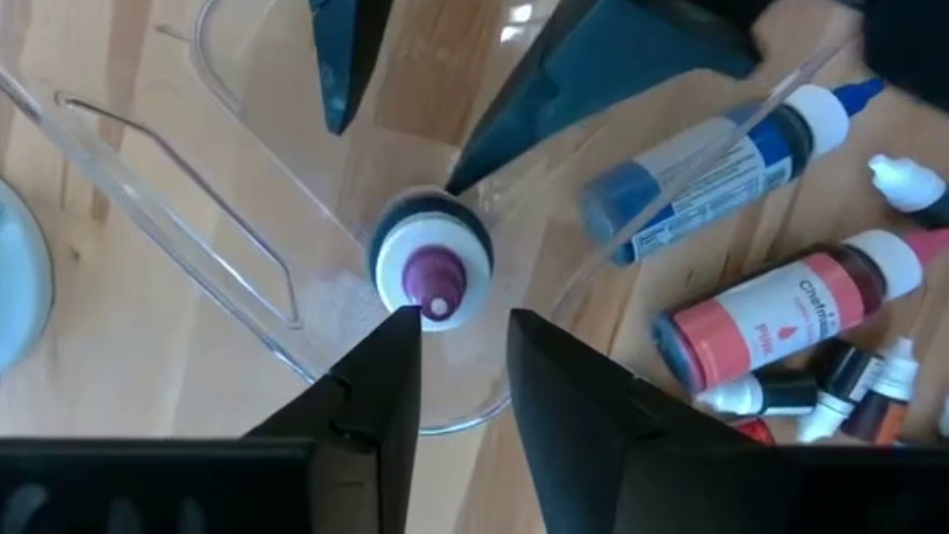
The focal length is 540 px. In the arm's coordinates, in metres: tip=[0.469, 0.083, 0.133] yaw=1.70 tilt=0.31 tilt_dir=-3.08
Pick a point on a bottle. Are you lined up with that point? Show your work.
Bottle: pixel (804, 297)
Where the gripper would land: (445, 275)
Error right in the image ≈ 0.131 m
Error up in the image ≈ -0.006 m
Image right, in the arm's axes = (cos(yaw), sin(yaw)) = (cos(1.70), sin(1.70)) = (-0.129, 0.992)
Image up, in the arm's axes = (-sin(yaw), cos(yaw)) = (-0.992, -0.129)
Move = error right · image right + error up · image up = 0.131 · (-0.129, 0.992) + (-0.006) · (-0.992, -0.129) = (-0.011, 0.131) m
Goal = tip + move = (0.469, 0.083) + (-0.011, 0.131) = (0.458, 0.214) m
Length of the move = √((-0.011)² + 0.131²) = 0.131 m
Lined up (within 0.02 m)? 0.131 ≥ 0.02, so no
